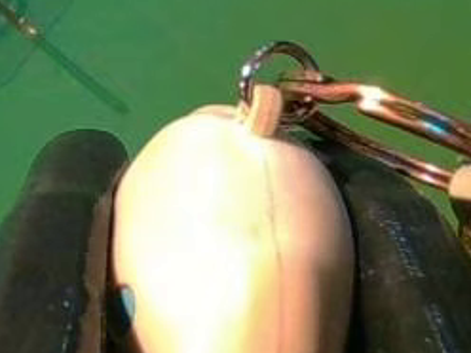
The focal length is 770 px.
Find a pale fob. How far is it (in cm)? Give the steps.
Location: (232, 241)
Edges: (131, 320), (348, 320)
Apparent span = 348 - 131 = 217 px
Real span ≈ 1.9 cm
Distance from the camera = focal length * real span / apparent span = 770 * 1.9 / 217 = 6.7 cm
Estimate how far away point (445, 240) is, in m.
0.071
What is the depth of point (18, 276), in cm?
6.4
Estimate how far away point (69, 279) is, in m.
0.064
